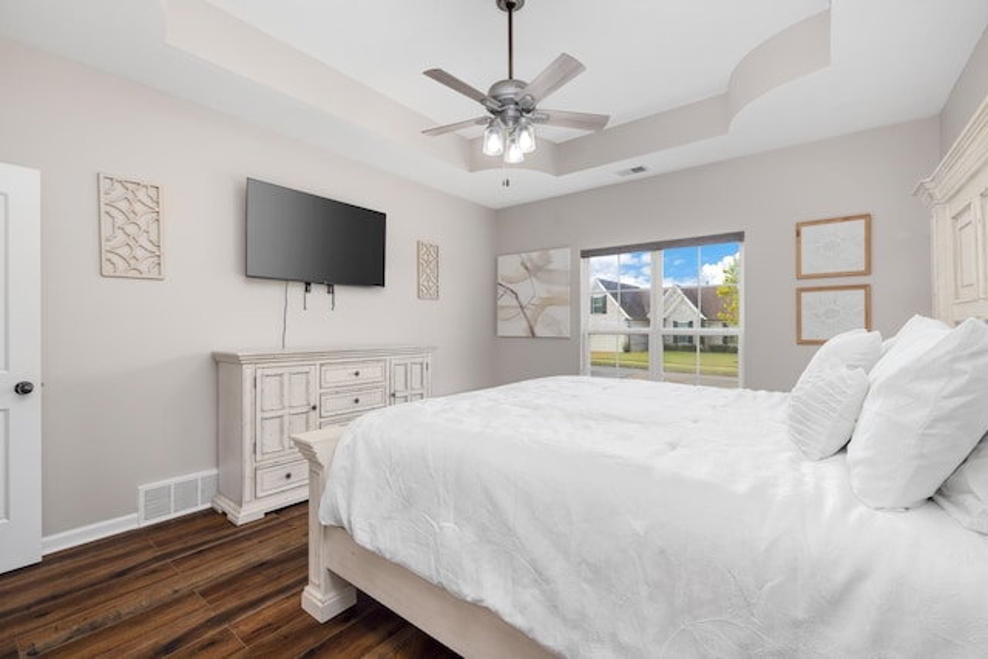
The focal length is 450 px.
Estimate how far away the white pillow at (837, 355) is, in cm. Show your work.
Endpoints: (800, 378), (881, 335)
Physical size ≈ 30.0 cm
Apparent size = √((881 - 800)² + (378 - 335)²) = 92 px
Distance = focal length × physical size / apparent size = 450 × 30.0 / 92 = 146.7 cm
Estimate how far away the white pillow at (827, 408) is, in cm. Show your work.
Endpoints: (827, 368), (827, 458)
Physical size ≈ 23.7 cm
Apparent size = 458 - 368 = 90 px
Distance = focal length × physical size / apparent size = 450 × 23.7 / 90 = 118.5 cm
